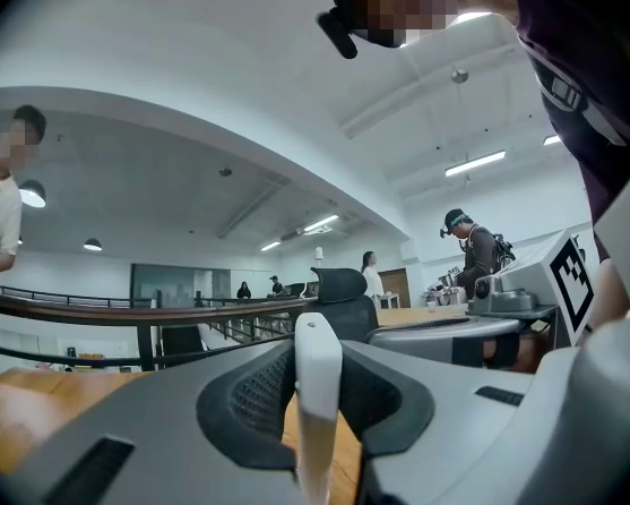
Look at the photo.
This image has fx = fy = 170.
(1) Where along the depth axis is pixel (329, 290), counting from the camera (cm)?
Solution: Estimated at 74.9 cm.
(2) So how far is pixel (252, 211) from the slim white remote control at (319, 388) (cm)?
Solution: approx 480.1 cm
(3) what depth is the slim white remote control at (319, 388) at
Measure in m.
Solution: Maybe 0.081 m.
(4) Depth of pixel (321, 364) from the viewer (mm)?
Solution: About 81 mm.
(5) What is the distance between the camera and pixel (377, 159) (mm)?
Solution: Approximately 3625 mm.
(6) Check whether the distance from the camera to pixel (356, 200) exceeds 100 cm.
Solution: Yes
